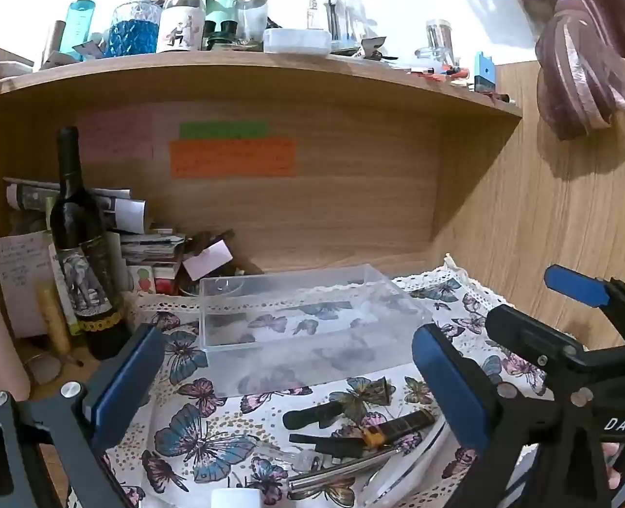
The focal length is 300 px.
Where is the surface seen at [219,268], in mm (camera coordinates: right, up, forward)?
(-148, -24, 460)

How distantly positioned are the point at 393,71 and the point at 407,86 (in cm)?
2.5

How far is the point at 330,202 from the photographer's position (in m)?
0.54

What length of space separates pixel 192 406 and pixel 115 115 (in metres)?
0.44

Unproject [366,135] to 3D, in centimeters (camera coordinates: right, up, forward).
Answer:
(10.3, 21.6, 51.4)

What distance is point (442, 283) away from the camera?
0.55m

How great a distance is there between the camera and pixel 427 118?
537 millimetres

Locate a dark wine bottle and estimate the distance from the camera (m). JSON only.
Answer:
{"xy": [81, 257], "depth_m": 0.255}

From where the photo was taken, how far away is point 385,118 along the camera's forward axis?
1.681ft

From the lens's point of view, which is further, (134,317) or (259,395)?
(134,317)

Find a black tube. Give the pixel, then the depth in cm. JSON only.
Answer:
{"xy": [313, 416], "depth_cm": 26.3}

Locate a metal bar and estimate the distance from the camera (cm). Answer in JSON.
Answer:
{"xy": [337, 474], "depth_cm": 19.9}

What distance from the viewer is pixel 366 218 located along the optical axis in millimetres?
573

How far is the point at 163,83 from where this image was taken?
0.27 meters

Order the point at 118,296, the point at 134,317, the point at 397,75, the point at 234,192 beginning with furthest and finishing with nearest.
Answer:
the point at 234,192 > the point at 134,317 > the point at 118,296 > the point at 397,75

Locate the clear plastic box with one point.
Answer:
(313, 311)

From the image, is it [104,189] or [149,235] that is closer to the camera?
[104,189]

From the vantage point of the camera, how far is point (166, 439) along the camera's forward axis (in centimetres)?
21.4

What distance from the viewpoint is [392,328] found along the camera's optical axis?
1.036 ft

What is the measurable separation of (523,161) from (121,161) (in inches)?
25.66

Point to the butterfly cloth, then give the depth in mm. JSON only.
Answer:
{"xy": [201, 447], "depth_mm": 217}

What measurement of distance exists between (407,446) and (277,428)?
127 millimetres

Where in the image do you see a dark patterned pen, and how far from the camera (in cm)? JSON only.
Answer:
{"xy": [399, 425], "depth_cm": 24.5}
